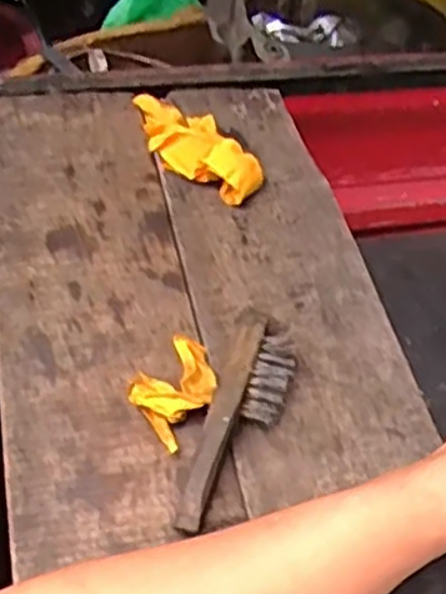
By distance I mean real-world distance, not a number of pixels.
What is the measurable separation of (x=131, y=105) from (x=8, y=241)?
21.6 centimetres

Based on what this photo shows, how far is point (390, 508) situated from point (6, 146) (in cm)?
60.0

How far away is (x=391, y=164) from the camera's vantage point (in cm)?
125.7

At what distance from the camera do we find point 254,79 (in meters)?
1.062

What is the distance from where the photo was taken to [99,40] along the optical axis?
1.398 m

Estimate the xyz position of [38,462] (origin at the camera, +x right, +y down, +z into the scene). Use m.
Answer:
(-0.136, 0.123, 0.606)

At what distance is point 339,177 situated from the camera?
49.02 inches

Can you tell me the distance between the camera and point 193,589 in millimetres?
325

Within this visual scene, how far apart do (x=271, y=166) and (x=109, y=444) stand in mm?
364

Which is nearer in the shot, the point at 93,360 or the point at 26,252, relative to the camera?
the point at 93,360

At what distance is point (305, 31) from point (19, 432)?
1.075 m

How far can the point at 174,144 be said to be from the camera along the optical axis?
32.94 inches

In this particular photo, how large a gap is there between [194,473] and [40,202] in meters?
0.325

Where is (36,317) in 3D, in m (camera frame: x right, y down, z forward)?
(-0.156, 0.019, 0.703)

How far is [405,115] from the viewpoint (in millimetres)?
1183

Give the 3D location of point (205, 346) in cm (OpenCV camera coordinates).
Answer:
(-1.5, 4.3, 70.4)

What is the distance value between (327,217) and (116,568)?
53.3 cm

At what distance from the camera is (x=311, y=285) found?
75.4cm

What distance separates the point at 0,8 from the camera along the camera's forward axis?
1616mm
